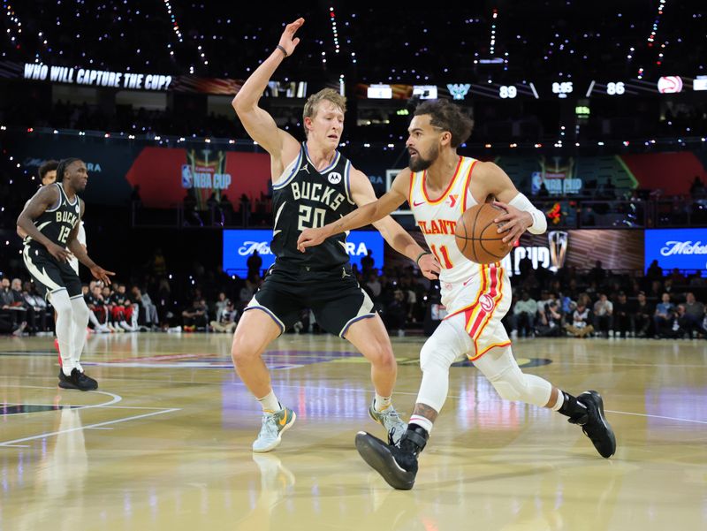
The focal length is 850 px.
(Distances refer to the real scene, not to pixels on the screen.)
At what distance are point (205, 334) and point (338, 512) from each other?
59.7 ft

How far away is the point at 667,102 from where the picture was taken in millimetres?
35375

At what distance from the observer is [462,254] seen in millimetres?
4395

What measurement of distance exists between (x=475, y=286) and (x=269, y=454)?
149 cm

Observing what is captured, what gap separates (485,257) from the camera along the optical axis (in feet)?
14.1

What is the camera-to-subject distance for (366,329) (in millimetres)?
5047

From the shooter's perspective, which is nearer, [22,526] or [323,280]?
[22,526]

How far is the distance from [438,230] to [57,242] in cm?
512

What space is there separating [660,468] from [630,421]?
1.80 meters

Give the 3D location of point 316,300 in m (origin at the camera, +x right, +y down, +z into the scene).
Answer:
(-0.22, 0.21, 5.18)

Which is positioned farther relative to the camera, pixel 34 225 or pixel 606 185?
pixel 606 185

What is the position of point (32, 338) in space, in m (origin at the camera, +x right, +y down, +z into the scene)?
(-6.95, 1.59, 18.48)

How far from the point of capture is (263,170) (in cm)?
3394

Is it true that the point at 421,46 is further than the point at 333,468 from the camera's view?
Yes

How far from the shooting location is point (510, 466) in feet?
14.7

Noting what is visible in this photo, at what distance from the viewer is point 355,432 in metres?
5.65

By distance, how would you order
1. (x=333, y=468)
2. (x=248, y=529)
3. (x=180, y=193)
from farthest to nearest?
(x=180, y=193) → (x=333, y=468) → (x=248, y=529)

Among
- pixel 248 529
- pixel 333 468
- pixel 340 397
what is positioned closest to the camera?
pixel 248 529

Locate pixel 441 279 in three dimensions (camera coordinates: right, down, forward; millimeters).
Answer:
(482, 78, 4688)

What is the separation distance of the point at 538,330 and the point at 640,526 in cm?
1836

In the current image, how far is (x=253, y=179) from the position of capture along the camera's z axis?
111 feet

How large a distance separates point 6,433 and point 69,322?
9.66 feet

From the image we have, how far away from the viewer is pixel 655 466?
4.46m
